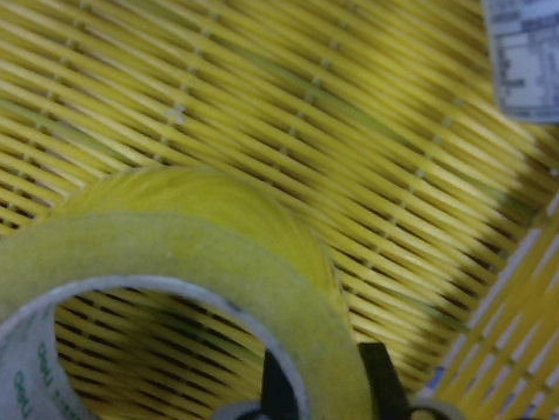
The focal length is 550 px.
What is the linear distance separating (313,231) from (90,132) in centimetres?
7.4

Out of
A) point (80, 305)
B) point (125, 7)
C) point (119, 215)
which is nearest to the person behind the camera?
point (119, 215)

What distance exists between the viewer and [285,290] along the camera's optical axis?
118 mm

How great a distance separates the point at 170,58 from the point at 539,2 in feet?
0.32

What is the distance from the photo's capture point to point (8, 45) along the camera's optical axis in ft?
0.51

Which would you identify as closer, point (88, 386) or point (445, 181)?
point (445, 181)

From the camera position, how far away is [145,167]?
151mm

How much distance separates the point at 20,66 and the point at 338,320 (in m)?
0.12

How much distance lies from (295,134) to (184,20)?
0.04 meters

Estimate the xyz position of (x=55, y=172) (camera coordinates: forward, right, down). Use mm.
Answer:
(169, -69, -12)

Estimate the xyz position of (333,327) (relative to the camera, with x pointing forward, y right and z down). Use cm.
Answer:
(12.1, 1.2, 2.6)

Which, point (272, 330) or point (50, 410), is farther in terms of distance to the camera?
point (50, 410)

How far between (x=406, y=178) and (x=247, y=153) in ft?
0.16

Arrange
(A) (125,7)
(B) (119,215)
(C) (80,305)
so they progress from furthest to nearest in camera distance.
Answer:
(C) (80,305) → (A) (125,7) → (B) (119,215)

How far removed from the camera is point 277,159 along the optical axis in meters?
0.16

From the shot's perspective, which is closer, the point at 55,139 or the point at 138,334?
the point at 55,139

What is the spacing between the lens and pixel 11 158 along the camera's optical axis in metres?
0.17

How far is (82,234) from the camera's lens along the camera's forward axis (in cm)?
11.3

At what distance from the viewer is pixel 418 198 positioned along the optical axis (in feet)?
0.54

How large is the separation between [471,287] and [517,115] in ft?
0.23

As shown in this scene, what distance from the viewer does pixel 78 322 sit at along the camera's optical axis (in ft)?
0.61

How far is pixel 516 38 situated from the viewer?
0.376 feet

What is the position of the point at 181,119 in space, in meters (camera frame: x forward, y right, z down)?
(0.161, -0.029, -0.027)
